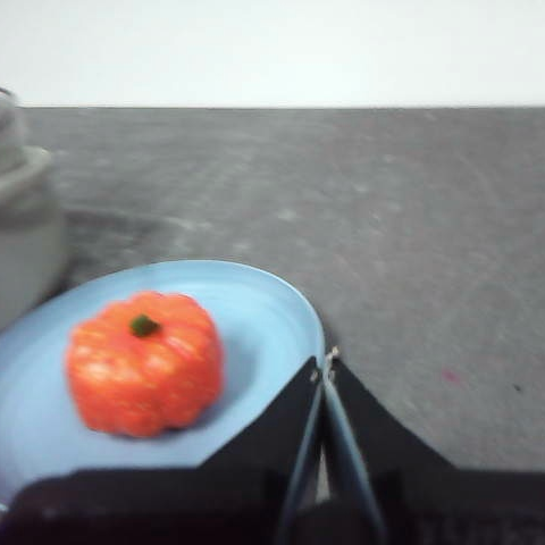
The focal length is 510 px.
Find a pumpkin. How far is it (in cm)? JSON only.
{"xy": [144, 362], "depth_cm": 24.7}
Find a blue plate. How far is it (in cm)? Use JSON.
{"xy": [21, 434], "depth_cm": 27.8}
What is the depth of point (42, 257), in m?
0.335
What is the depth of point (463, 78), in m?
0.703
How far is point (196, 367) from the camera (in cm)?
25.8
